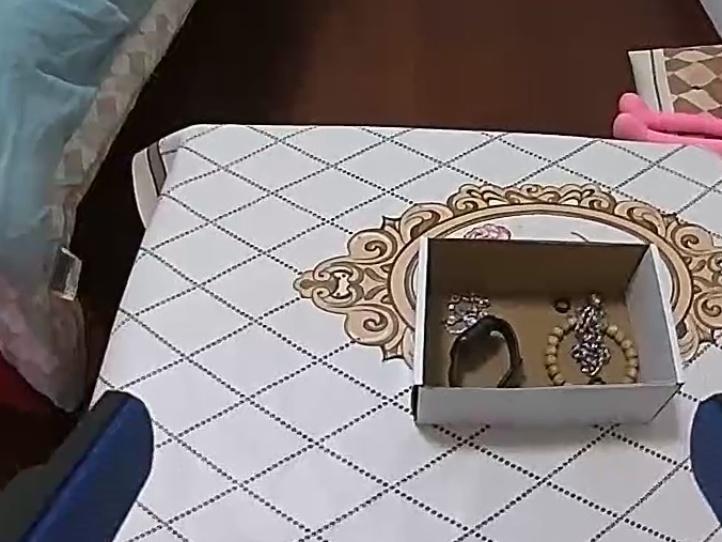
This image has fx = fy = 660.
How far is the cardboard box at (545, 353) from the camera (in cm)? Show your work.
True size: about 13.9 cm
Opposite edges: (544, 426), (548, 241)
Size in pixels = sqrt((548 - 544)^2 + (426 - 241)^2) = 185 px
Distance = focal length * true size / size in pixels = 660 * 13.9 / 185 = 49.6 cm
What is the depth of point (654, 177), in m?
0.623
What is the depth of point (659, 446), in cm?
44.5
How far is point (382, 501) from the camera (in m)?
0.418
